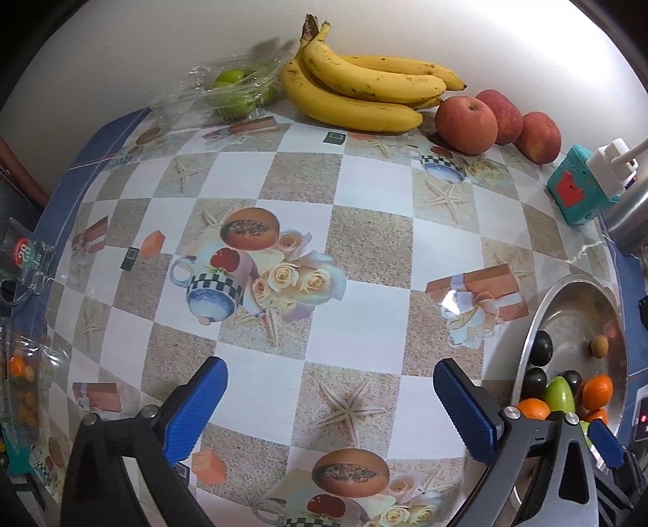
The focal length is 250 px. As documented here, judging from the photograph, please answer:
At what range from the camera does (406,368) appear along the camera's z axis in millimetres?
158

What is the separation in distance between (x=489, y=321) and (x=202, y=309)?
22.3 centimetres

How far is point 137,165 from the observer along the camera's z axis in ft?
0.755

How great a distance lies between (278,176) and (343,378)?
179 millimetres

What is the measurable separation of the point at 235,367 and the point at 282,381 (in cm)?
3.5

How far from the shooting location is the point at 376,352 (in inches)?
6.38

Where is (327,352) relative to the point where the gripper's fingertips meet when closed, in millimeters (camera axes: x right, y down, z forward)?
(0, 10, 32)

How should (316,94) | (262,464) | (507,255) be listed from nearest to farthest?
(262,464), (507,255), (316,94)

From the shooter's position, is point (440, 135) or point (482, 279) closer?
point (482, 279)

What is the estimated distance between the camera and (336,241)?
0.187 m

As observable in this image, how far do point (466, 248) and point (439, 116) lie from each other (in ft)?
0.506

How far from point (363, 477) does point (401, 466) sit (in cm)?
2.8

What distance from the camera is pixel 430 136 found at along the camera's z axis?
234 millimetres

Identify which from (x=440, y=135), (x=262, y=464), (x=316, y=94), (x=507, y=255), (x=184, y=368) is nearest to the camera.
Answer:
(x=262, y=464)

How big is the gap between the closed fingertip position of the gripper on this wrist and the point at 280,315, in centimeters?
5.5

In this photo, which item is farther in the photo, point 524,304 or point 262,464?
point 524,304

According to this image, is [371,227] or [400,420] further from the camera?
[371,227]

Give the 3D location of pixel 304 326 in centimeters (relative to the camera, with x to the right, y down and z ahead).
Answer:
(-1.6, 2.8, 16.9)

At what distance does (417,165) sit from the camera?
0.696 ft

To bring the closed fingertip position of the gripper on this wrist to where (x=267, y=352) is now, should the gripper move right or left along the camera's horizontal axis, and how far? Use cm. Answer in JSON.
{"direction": "left", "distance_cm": 4.1}

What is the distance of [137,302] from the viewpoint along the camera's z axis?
176 mm

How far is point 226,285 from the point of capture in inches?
7.04

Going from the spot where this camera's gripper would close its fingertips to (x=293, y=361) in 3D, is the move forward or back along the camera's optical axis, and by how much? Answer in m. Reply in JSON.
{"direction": "forward", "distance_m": 0.031}

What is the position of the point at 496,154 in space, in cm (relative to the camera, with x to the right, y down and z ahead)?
(21.3, -16.5, 23.0)

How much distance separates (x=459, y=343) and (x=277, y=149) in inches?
9.46

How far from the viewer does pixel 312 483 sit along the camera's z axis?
13.1cm

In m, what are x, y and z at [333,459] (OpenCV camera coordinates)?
(0.004, 0.117, 0.138)
